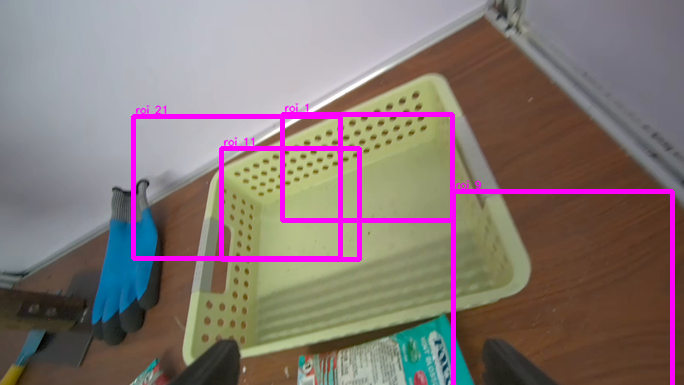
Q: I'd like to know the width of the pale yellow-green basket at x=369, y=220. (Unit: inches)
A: 12.2
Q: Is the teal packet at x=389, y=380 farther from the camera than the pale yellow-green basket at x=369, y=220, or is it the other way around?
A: pale yellow-green basket
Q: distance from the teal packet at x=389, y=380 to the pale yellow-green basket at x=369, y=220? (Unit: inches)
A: 6.3
